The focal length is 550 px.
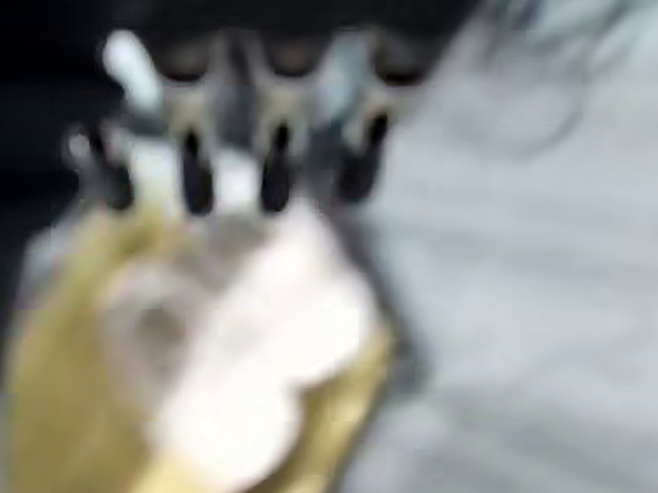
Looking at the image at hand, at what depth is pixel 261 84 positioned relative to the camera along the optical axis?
131 mm

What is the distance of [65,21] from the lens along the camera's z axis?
0.068m

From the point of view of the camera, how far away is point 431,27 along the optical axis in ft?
0.338

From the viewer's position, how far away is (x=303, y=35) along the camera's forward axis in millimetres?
98

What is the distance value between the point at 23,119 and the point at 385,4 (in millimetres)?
61

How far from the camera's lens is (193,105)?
131 mm

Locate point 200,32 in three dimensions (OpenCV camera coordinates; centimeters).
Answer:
(-2.2, -3.7, 9.8)

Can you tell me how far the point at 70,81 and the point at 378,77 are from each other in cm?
6.5

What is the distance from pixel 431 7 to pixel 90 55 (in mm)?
55

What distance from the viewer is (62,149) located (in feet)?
0.287

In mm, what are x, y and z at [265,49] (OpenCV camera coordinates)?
(-12, -36, 106)

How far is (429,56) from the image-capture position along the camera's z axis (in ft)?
0.364

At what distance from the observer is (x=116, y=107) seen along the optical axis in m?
0.086

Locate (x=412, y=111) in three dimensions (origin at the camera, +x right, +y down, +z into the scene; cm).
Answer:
(1.8, -3.1, 13.6)

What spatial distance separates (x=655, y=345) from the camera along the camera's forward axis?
2.549 feet
